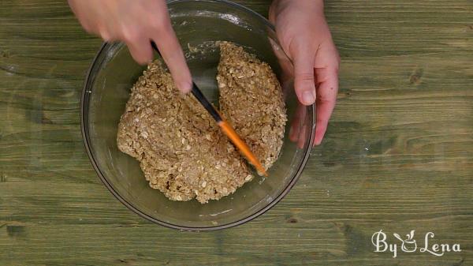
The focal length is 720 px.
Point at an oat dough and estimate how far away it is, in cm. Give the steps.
Pixel: (195, 133)
Opposite edges: (131, 155), (281, 97)
Span in pixels = sqrt((281 - 131)^2 + (155 - 97)^2) = 161 px
Physical span: about 17.5 cm
Distance = focal length * physical span / span in pixels = 720 * 17.5 / 161 = 78.3 cm
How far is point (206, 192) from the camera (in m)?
0.787
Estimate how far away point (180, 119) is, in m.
0.780
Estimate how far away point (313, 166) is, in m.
0.841
